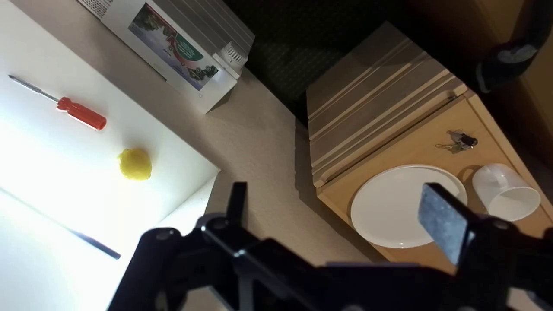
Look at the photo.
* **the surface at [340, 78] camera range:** 1.16 metres.
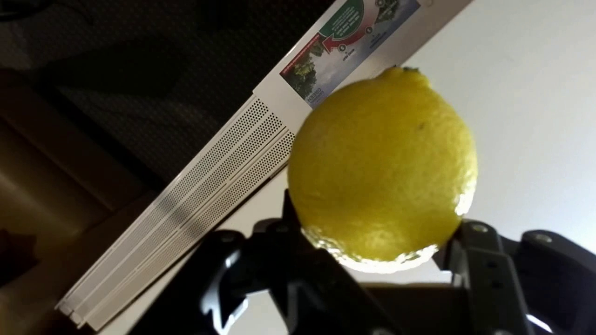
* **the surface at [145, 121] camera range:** 1.29 metres.
